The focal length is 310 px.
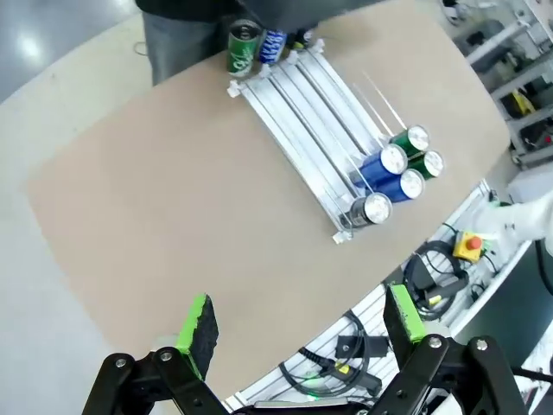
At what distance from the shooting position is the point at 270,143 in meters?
0.60

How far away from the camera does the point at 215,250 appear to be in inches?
22.12

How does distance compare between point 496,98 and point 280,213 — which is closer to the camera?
point 280,213

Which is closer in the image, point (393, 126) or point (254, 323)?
point (254, 323)

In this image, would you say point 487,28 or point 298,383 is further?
point 487,28

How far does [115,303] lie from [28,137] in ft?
4.63

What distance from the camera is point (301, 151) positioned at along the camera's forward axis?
610 mm

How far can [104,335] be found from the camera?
1.642 ft

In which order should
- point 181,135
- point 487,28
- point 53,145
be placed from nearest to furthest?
point 181,135, point 53,145, point 487,28

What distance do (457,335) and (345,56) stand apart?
80.8 cm

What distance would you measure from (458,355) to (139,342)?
1.862ft

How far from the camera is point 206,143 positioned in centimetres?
58.0

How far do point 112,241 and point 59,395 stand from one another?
1382 mm

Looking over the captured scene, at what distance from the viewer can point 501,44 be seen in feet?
5.01

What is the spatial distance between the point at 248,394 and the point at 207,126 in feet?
2.04

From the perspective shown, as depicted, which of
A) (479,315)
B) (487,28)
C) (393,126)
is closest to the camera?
(393,126)

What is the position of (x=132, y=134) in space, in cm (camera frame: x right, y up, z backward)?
(-27.9, 15.0, -55.2)

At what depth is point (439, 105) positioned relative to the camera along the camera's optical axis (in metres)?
0.71

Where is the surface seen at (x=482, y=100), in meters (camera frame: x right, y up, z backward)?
(0.623, 0.334, -0.759)

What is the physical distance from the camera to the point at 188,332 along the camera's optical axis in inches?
4.45

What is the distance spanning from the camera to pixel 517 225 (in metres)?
0.69

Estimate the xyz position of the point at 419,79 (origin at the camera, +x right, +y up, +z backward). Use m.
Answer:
(0.373, 0.342, -0.707)

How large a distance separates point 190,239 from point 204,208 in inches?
2.46
